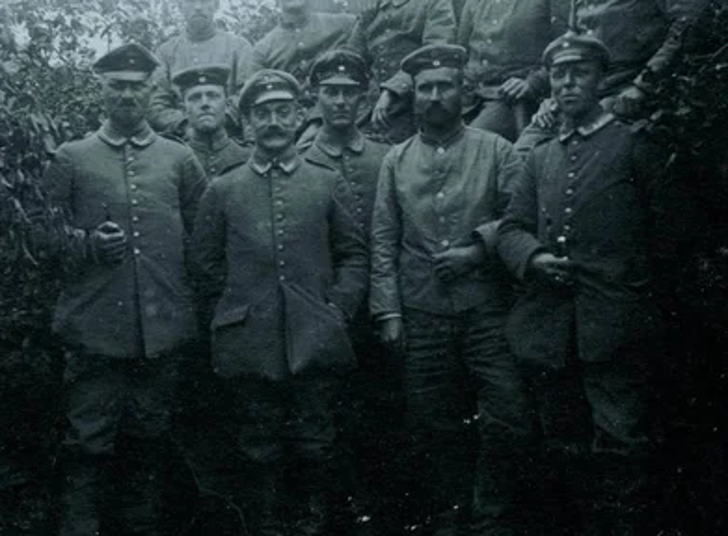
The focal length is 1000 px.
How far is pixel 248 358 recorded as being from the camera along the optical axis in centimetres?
424

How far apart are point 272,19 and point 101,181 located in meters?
4.49

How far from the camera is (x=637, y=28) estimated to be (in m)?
4.28

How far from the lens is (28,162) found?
13.2ft

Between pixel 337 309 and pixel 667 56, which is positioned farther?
pixel 337 309

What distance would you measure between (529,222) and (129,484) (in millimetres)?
2022

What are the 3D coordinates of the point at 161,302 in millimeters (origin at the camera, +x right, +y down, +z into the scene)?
(-853, 144, 4223)

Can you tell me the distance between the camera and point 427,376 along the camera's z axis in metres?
4.31

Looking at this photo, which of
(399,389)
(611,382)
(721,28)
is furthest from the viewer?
(399,389)

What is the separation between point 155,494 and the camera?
4335 millimetres

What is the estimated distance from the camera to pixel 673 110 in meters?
3.29

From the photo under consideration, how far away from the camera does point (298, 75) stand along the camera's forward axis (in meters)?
5.74

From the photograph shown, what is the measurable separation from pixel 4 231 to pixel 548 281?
223cm

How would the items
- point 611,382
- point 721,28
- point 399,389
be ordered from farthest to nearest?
point 399,389, point 611,382, point 721,28

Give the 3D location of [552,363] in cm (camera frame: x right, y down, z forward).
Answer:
(73, 37, 390)

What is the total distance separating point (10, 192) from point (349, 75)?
168 cm

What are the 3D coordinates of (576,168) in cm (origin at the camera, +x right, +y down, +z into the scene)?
(85, -40, 397)

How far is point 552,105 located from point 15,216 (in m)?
2.28

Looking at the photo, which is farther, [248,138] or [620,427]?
[248,138]

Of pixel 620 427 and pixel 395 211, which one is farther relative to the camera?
pixel 395 211

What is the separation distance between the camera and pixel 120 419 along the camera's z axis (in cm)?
424

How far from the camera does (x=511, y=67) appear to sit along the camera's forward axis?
498 cm

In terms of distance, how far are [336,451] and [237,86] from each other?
2.69m
